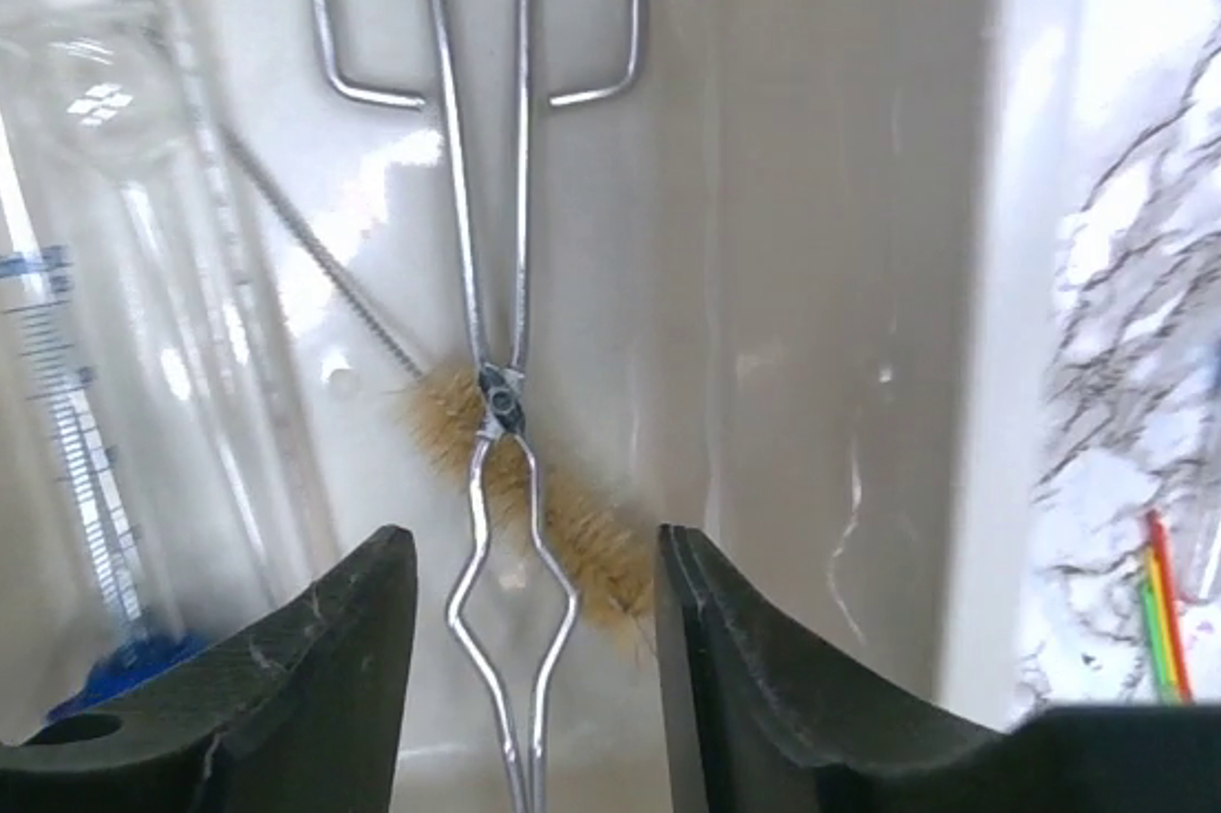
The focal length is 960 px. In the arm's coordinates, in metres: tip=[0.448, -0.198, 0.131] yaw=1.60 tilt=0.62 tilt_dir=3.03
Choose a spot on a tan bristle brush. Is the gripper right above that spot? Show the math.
Tan bristle brush: pixel (595, 542)
Where the gripper would land: (517, 402)
Offset right in the picture ≈ 0.021 m
Offset up in the picture ≈ -0.042 m
Picture right, in the arm's axes = (cos(yaw), sin(yaw)) = (cos(1.60), sin(1.60)) = (-0.029, 1.000)
Picture up, in the arm's axes = (-sin(yaw), cos(yaw)) = (-1.000, -0.029)
Move = offset right × picture right + offset up × picture up = 0.021 × (-0.029, 1.000) + (-0.042) × (-1.000, -0.029) = (0.041, 0.022) m
New position = tip + move = (0.448, -0.198) + (0.041, 0.022) = (0.489, -0.176) m
Length of the move = √(0.041² + 0.022²) = 0.047 m
Lined up (within 0.02 m)? 0.047 ≥ 0.02, so no
